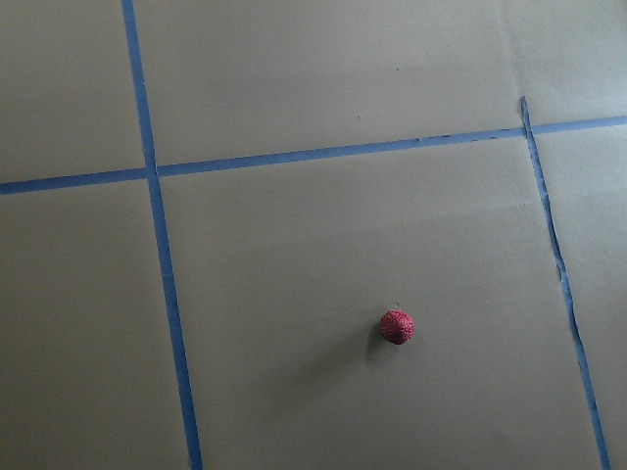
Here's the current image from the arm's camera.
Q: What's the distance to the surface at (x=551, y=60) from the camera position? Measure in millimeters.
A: 525
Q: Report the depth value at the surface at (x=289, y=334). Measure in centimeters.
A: 41.3
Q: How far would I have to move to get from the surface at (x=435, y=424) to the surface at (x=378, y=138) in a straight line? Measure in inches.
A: 11.2
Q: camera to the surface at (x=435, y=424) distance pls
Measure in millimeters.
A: 432
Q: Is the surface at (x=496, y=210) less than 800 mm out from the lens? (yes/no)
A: Yes.
